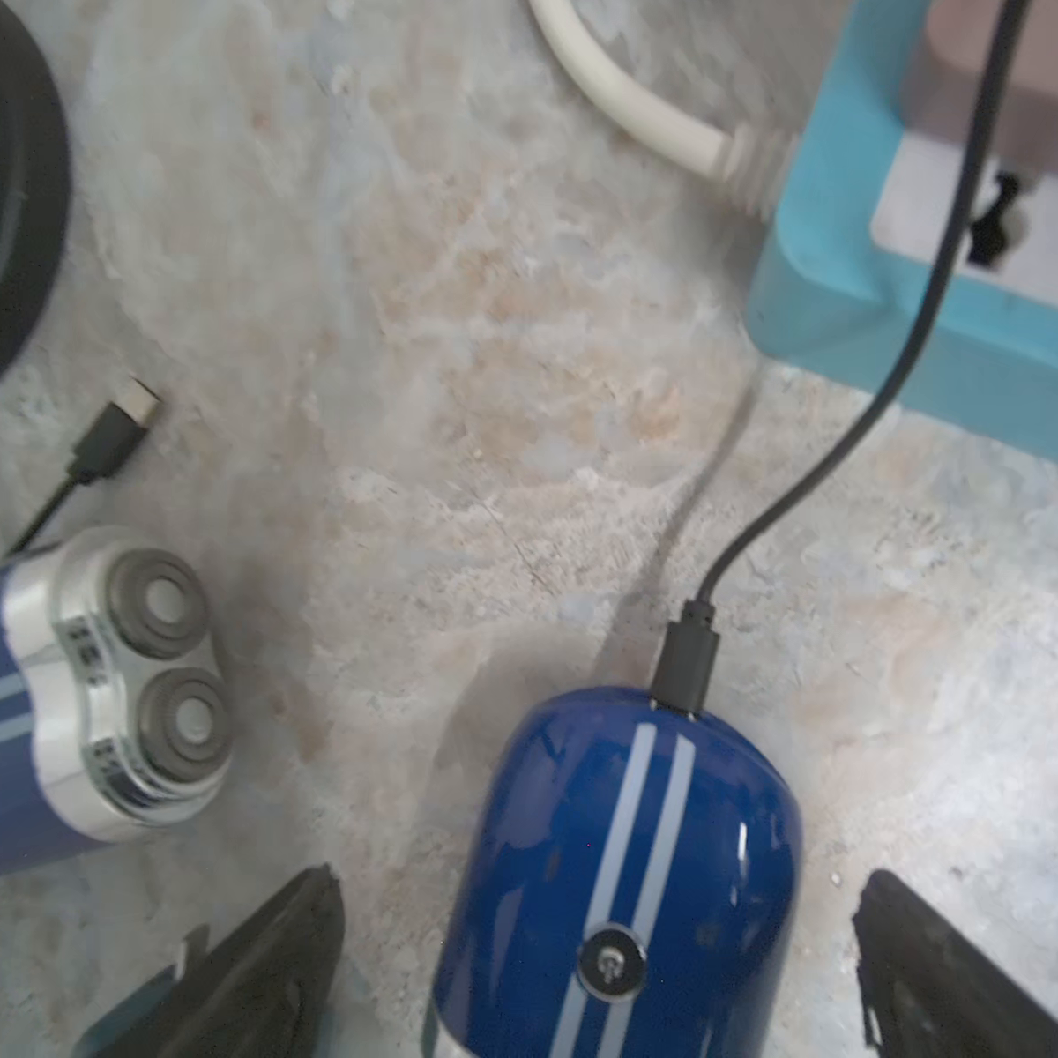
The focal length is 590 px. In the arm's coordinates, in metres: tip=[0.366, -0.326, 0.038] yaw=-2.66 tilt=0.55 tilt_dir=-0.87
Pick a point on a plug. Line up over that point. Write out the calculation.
Plug: pixel (686, 660)
Spot straight below the gripper: (597, 891)
Offset right in the image ≈ 0.014 m
Offset up in the image ≈ 0.034 m
Image right, in the arm's axes = (cos(yaw), sin(yaw)) = (cos(-2.66), sin(-2.66)) = (-0.886, -0.463)
Image up, in the arm's axes = (-sin(yaw), cos(yaw)) = (0.463, -0.886)
Move = offset right · image right + offset up · image up = 0.014 · (-0.886, -0.463) + 0.034 · (0.463, -0.886) = (0.003, -0.037) m
New position = tip + move = (0.366, -0.326) + (0.003, -0.037) = (0.369, -0.363) m
Length of the move = √(0.003² + (-0.037)²) = 0.037 m
Lined up before moving (within 0.02 m)? 0.037 ≥ 0.02, so no
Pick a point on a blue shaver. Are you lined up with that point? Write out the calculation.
Blue shaver: pixel (629, 824)
Spot straight below the gripper: (597, 891)
Offset right in the image ≈ 0.006 m
Offset up in the image ≈ 0.013 m
Image right, in the arm's axes = (cos(yaw), sin(yaw)) = (cos(-2.66), sin(-2.66)) = (-0.886, -0.463)
Image up, in the arm's axes = (-sin(yaw), cos(yaw)) = (0.463, -0.886)
Move = offset right · image right + offset up · image up = 0.006 · (-0.886, -0.463) + 0.013 · (0.463, -0.886) = (0.001, -0.014) m
New position = tip + move = (0.366, -0.326) + (0.001, -0.014) = (0.367, -0.340) m
Length of the move = √(0.001² + (-0.014)²) = 0.014 m
Lined up (within 0.02 m)? 0.014 < 0.02, so yes
